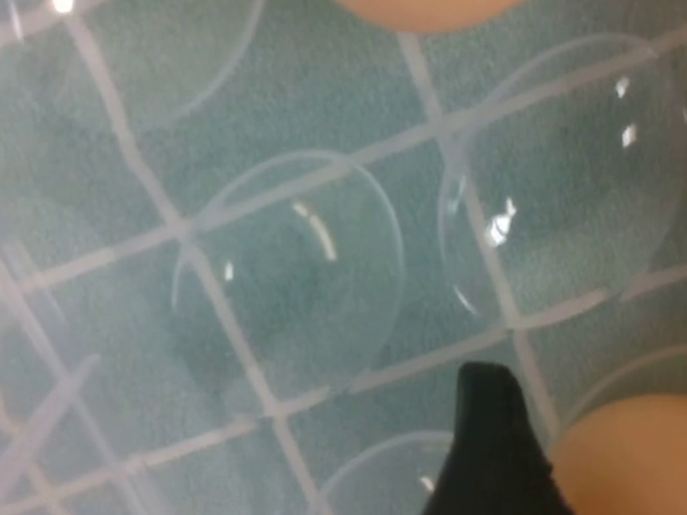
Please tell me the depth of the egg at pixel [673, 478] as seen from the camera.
about 11.0 cm
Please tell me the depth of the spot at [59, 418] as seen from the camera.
about 15.2 cm
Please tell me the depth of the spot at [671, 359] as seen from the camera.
about 13.9 cm
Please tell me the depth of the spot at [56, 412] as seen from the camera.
about 15.2 cm
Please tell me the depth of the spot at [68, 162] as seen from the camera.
about 13.8 cm
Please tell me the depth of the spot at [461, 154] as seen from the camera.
about 13.3 cm
